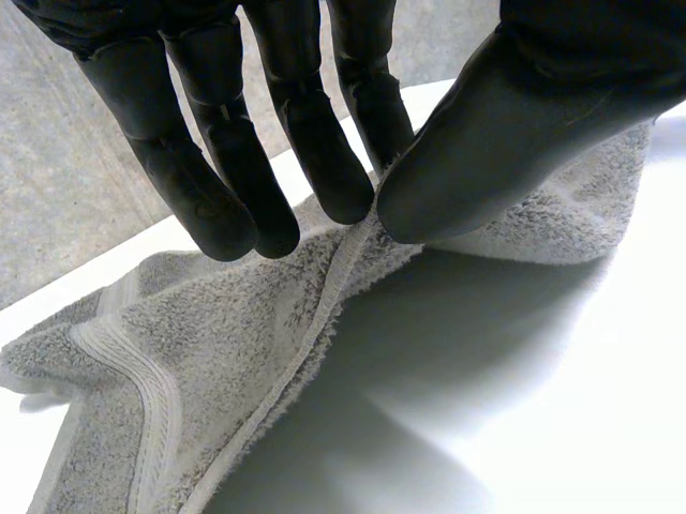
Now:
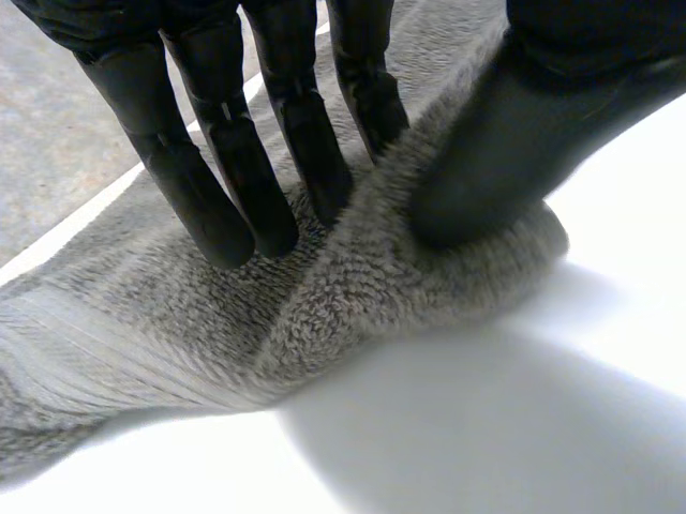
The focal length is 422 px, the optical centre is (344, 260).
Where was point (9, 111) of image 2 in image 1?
[25, 186]
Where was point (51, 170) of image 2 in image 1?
[51, 238]
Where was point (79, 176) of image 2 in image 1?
[74, 245]
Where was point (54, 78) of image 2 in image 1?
[71, 162]
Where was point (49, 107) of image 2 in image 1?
[61, 185]
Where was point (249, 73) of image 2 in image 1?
hidden
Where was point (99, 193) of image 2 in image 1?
[88, 261]
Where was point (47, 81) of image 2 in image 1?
[64, 164]
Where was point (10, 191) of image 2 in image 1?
[8, 252]
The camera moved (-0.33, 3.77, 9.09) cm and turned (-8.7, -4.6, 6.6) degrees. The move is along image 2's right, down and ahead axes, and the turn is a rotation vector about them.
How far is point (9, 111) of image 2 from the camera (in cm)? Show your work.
Match in image 1: (25, 186)
Lens distortion: small
Corrected for the turn = (25, 186) rotated by (8.7, 4.6, -6.6) degrees = (57, 159)
Parallax in x = 57 - 9 = 48 px
Pixels from centre = 57 - 344 = -287 px
Depth = (focal length * move right - pixels from centre * move ahead) / parallax = (422 * (-0.33) - (-287) * 9.09) / 48 = (-139.26 - (-2608.83)) / 48 = 2469.57 / 48 = 51.4 cm
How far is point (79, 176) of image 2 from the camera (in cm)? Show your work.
Match in image 1: (74, 245)
Lens distortion: small
Corrected for the turn = (74, 245) rotated by (8.7, 4.6, -6.6) degrees = (113, 211)
Parallax in y = 211 - 176 = 35 px
Pixels from centre = 211 - 260 = -49 px
Depth = (focal length * move down - pixels from centre * move ahead) / parallax = (422 * 3.77 - (-49) * 9.09) / 35 = (1590.94 - (-445.41)) / 35 = 2036.35 / 35 = 58.2 cm
